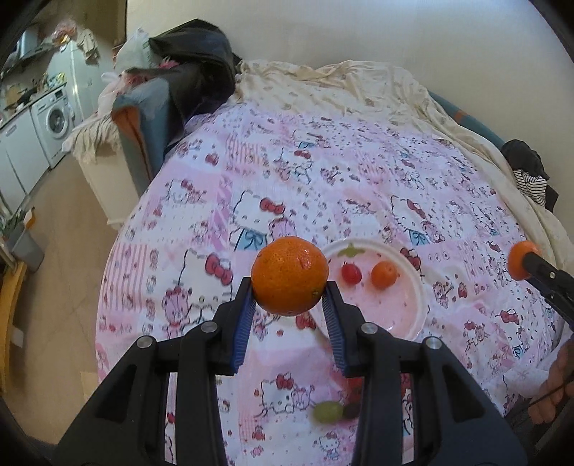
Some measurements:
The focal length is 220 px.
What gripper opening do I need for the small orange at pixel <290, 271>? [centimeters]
Best guess: 4 centimeters.
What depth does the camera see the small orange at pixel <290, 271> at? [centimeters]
Maybe 10 centimeters.
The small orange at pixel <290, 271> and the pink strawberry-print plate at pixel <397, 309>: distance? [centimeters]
Around 28 centimeters, point to point.
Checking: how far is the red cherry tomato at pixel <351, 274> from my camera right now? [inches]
13 inches, roughly.
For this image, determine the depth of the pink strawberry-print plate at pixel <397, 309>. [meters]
The camera is 0.30 meters from the pink strawberry-print plate at pixel <397, 309>.
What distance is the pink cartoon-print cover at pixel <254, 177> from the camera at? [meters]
Estimated at 0.43 meters.
